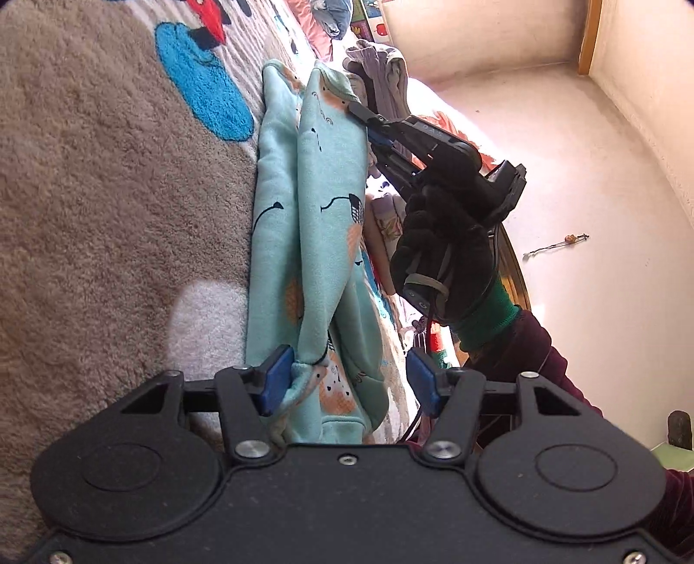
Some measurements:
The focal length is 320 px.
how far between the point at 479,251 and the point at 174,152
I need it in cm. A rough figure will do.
25 centimetres
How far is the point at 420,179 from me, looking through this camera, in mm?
311 millimetres
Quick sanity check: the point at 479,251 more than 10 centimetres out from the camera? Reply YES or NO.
YES
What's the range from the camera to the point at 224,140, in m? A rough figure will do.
0.18 metres
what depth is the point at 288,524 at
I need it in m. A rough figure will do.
0.04 metres
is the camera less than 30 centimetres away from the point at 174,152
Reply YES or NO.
YES
